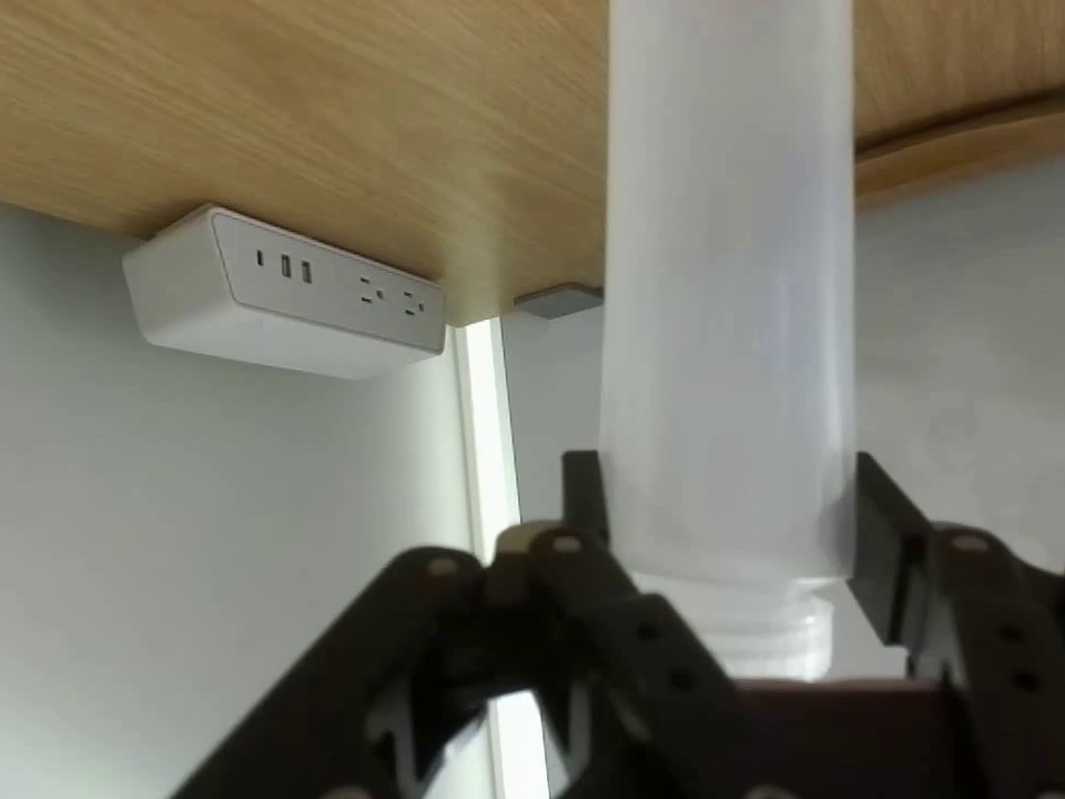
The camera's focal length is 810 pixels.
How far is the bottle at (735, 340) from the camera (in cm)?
15.0
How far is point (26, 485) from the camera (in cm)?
42.6
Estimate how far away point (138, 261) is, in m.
0.440
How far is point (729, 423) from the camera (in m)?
0.146
